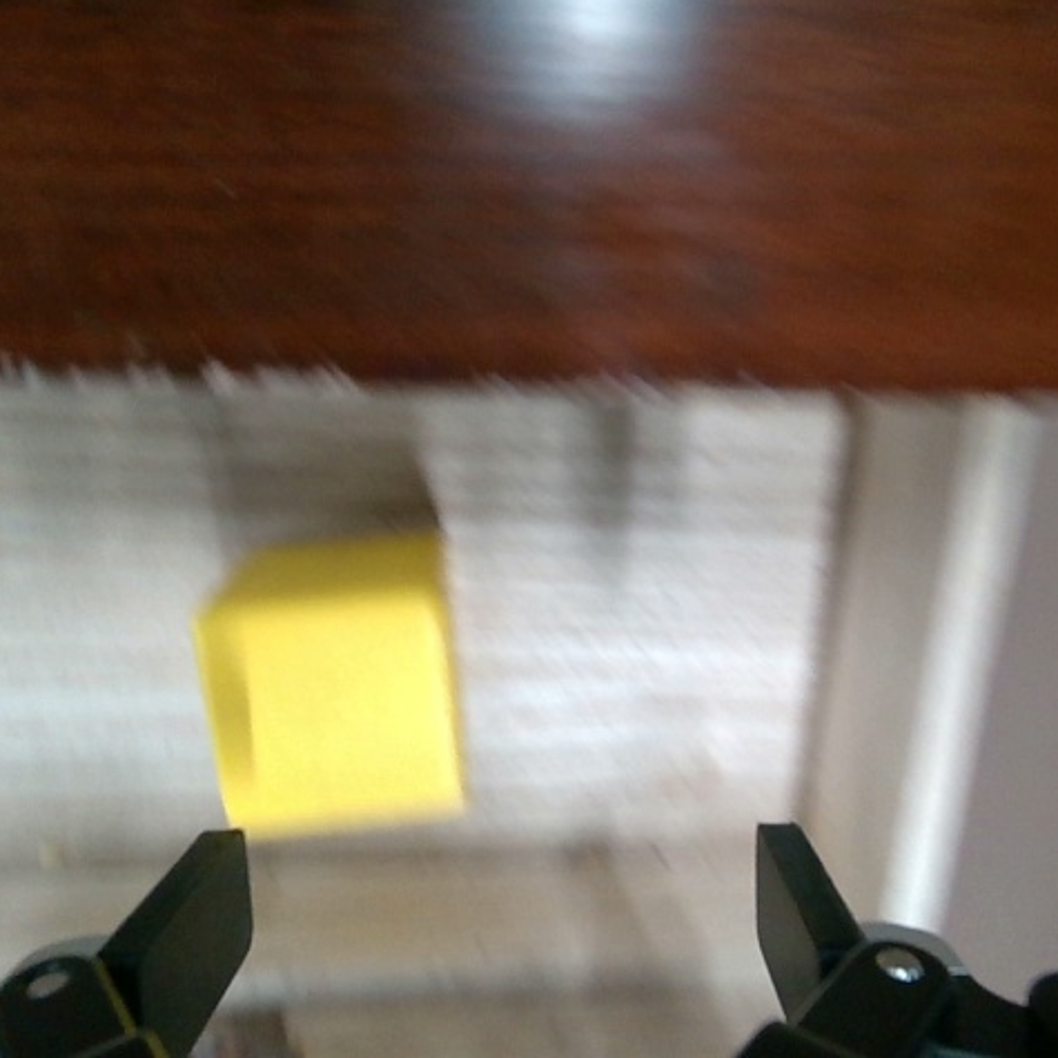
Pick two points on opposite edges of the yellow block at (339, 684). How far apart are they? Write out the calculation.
True size: about 5.3 cm
Endpoints: (207, 699), (451, 672)
Apparent size = sqrt((451 - 207)^2 + (699 - 672)^2) = 245 px
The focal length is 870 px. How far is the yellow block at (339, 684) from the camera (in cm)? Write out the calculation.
Distance from the camera = focal length * true size / apparent size = 870 * 5.3 / 245 = 18.8 cm
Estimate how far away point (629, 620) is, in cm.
27.5
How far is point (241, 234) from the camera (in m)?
0.126
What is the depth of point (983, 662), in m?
0.321
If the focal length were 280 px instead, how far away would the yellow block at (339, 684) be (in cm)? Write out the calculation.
Distance from the camera = focal length * true size / apparent size = 280 * 5.3 / 245 = 6.1 cm
